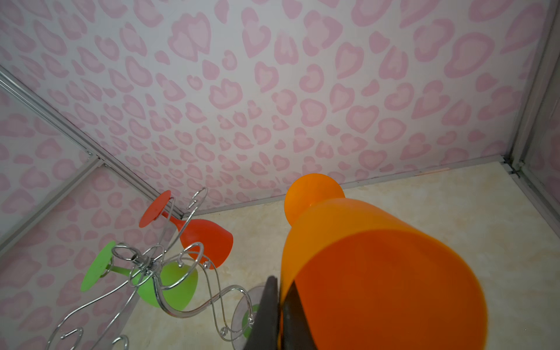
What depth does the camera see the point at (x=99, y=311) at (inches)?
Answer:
26.9in
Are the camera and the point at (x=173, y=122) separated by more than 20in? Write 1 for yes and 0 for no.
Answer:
1
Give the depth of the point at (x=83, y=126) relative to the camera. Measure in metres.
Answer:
0.687m
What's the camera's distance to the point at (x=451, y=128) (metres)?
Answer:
0.454m
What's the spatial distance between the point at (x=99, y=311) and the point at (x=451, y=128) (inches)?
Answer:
46.7in
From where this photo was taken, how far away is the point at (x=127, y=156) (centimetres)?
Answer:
75.7cm
